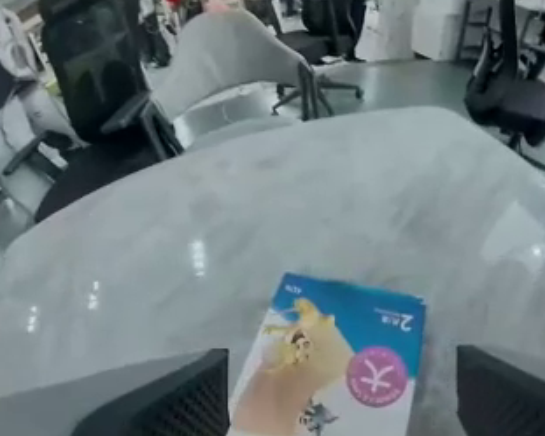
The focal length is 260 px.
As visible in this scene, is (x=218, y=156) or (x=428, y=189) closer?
(x=428, y=189)

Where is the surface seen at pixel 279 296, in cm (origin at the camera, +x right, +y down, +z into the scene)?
(0.3, 5.2, 17.3)

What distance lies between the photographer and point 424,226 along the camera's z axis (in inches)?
7.35

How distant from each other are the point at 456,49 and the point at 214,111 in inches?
98.08

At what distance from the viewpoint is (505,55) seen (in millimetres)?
615

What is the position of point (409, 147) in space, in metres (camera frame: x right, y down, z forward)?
(0.144, -0.078, 0.253)

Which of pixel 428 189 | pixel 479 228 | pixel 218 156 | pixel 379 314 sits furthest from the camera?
pixel 218 156

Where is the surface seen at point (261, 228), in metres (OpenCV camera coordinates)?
(-0.009, 0.009, 0.227)

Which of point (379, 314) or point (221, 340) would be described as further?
point (221, 340)

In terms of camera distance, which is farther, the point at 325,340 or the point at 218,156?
the point at 218,156

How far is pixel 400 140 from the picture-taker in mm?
263

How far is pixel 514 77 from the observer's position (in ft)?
2.064

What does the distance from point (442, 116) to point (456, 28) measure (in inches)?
111.98

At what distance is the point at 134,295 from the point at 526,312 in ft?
0.979

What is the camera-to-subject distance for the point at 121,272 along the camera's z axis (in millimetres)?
234

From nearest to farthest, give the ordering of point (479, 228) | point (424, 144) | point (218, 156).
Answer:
1. point (479, 228)
2. point (424, 144)
3. point (218, 156)

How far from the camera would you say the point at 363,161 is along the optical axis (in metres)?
0.253

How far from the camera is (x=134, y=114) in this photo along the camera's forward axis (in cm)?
71.4

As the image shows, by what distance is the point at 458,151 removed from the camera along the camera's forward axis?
0.766ft

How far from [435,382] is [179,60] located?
1036mm

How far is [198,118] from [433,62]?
2.403 metres

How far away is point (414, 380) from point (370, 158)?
0.208 meters

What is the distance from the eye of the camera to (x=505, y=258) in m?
0.149
